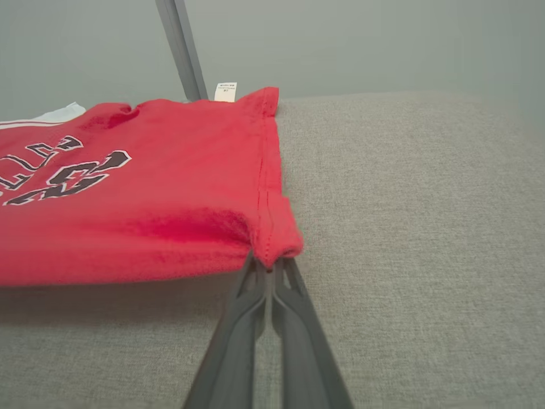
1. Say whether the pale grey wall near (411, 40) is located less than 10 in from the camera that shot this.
No
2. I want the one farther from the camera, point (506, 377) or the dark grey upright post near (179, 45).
dark grey upright post near (179, 45)
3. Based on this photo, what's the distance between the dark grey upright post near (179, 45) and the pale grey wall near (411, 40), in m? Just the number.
0.470
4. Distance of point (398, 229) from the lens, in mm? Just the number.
194
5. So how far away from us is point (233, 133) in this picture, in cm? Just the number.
26.7
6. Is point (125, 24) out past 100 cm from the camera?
No
